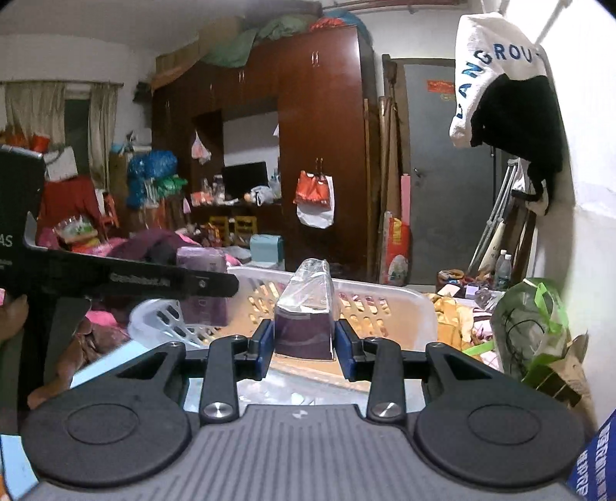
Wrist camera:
Prompt: Is the distance from the camera to the wrapped pack @ [304, 320] greater than the distance to point [305, 65]? Format: JSON
Response: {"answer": false}

Prompt: please estimate depth for the white basket @ [385, 305]
Answer in cm. Format: JSON
Response: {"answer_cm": 31}

Prompt: how far away is point [345, 61] from the camera in this shot
Answer in cm. Format: JSON
Response: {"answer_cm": 194}

Prompt: For this photo, is point [483, 284] or point [345, 145] closer to the camera? Format: JSON
Response: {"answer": "point [483, 284]"}

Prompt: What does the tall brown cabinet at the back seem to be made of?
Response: It seems to be made of wood with a dark reddish-brown finish.

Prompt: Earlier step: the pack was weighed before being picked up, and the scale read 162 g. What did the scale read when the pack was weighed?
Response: The scale read 162 g.

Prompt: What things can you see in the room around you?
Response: I can see a white basket, a tall brown cabinet, a grey door, curtains, a hanging black and white garment, plastic bags and assorted clutter.

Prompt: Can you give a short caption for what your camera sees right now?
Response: A gripper holds a small clear-wrapped pack in front of a white basket in a cluttered room.

